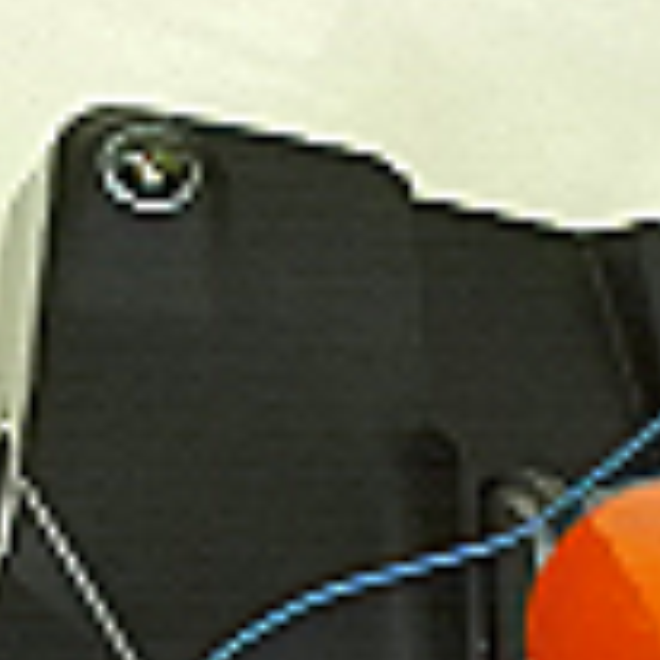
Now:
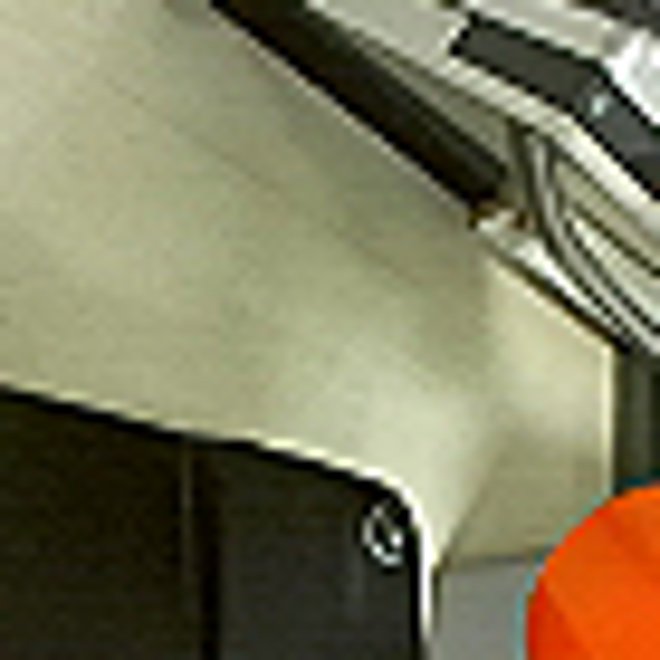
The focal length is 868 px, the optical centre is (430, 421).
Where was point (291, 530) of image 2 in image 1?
out of view
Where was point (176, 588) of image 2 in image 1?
[614, 371]
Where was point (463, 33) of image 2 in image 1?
out of view
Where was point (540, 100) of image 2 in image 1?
out of view
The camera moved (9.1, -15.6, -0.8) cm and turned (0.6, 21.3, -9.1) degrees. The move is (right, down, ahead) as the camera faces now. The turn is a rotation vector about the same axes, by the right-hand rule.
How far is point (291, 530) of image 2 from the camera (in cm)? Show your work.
In image 1: out of view, so can't triangulate
Depth ≈ 71.8 cm
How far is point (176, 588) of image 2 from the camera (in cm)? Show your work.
In image 1: (614, 371)
Lens distortion: small
Without the rotation = (614, 371) rotated by (-0.6, -21.3, 9.1) degrees = (294, 384)
Parallax in y = 384 - 588 = -204 px
Pixels from centre = 384 - 421 = -37 px
Depth = (focal length × move down - pixels from centre × move ahead) / parallax = (868 × (-15.6) - (-37) × (-0.8)) / (-204) = (-13540.8 - 29.6) / (-204) = -13570.4 / (-204) = 66.5 cm
